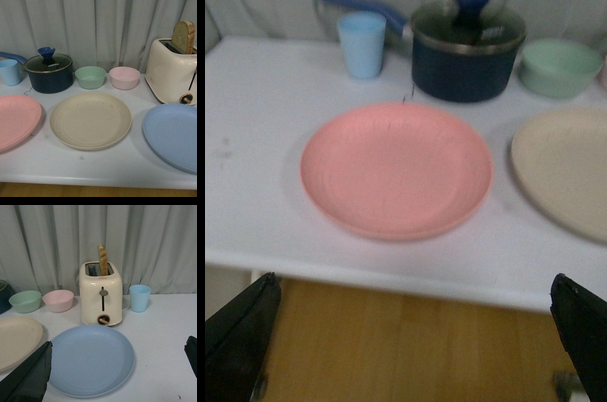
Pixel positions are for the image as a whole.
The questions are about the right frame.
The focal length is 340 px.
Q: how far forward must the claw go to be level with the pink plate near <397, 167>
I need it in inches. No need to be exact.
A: 12
